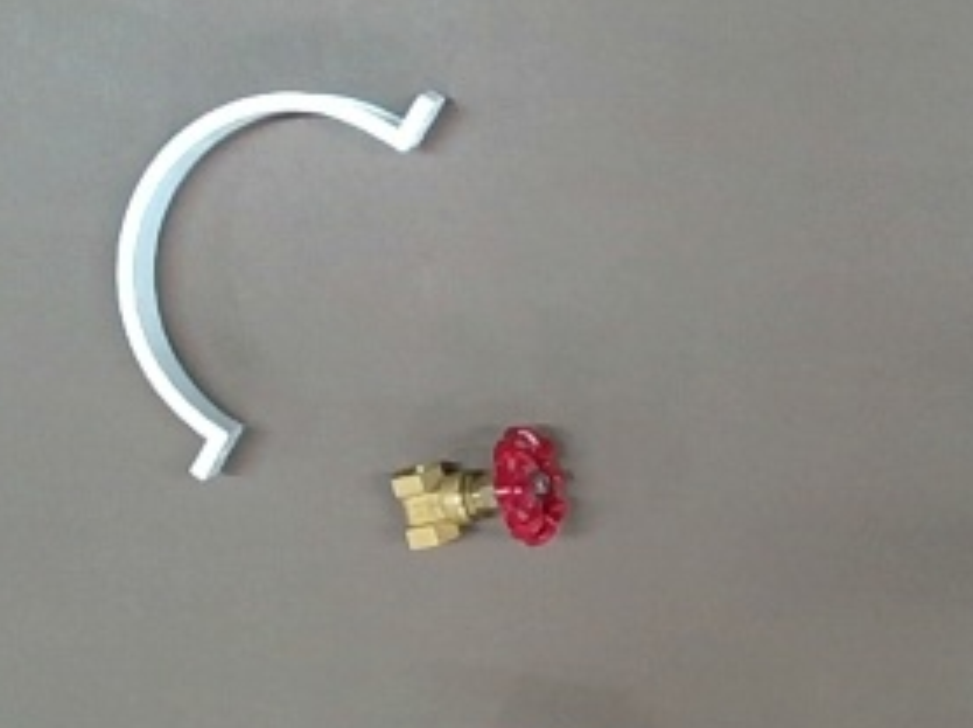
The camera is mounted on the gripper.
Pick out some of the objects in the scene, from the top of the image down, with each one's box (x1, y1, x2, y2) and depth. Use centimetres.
- white curved plastic part: [116, 91, 448, 480], 59.7 cm
- brass valve: [392, 427, 567, 550], 57.9 cm

